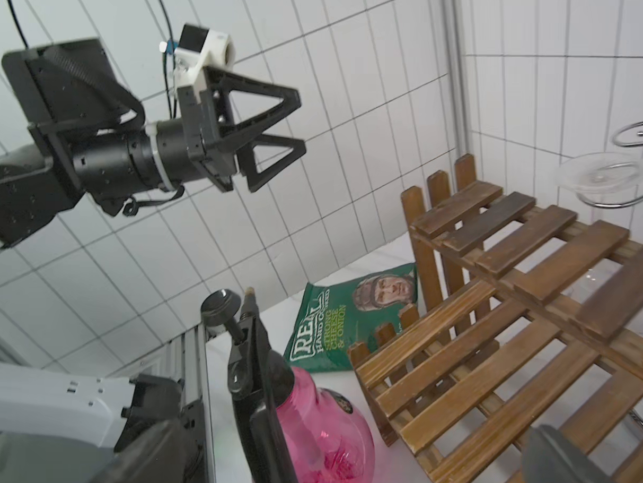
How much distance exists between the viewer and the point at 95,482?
0.237 ft

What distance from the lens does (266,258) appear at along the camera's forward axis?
0.822 m

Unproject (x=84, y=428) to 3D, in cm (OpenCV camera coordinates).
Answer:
(-26.0, 19.3, 42.3)

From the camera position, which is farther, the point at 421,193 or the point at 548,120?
the point at 548,120

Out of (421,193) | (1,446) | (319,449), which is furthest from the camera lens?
(1,446)

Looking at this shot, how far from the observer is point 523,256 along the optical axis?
27.6 centimetres

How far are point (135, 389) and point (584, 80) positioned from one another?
0.784m

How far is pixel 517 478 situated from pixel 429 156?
0.719m

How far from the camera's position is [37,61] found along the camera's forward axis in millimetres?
277

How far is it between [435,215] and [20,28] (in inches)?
22.32

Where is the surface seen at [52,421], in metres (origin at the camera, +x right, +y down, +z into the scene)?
(-0.282, 0.178, 0.408)

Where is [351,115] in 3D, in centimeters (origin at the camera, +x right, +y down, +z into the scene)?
(6.7, -25.1, 76.0)

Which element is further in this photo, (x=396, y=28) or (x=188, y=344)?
(x=188, y=344)

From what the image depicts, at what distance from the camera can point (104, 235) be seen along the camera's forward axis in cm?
68.7

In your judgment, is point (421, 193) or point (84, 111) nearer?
point (84, 111)

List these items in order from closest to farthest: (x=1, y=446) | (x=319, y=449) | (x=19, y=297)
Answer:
1. (x=319, y=449)
2. (x=19, y=297)
3. (x=1, y=446)

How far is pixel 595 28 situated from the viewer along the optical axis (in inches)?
19.38

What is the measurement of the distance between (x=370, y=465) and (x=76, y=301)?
23.95 inches

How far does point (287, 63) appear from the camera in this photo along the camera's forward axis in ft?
2.226

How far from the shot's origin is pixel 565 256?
26.0 centimetres

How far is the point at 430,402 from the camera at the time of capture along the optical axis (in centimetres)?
35.8

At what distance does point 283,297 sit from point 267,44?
0.510m

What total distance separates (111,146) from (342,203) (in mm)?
559
